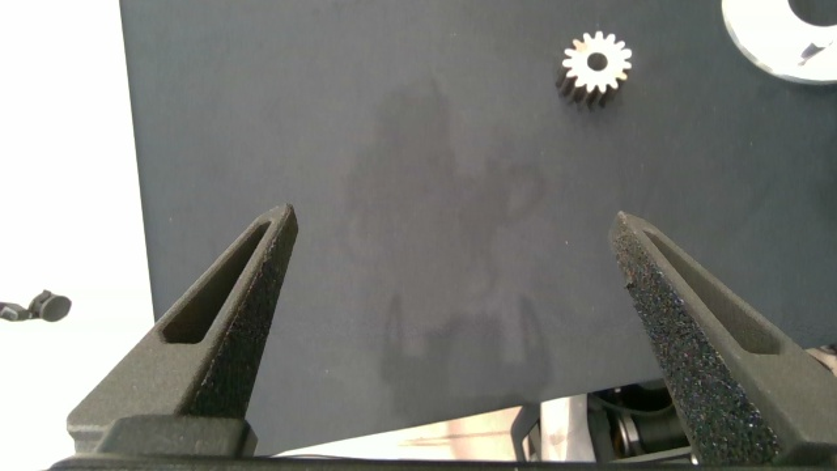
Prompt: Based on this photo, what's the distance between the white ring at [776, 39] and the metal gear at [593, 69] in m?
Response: 0.151

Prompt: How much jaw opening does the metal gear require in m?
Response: 0.048

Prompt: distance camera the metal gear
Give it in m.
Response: 0.337

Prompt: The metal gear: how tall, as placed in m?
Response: 0.031

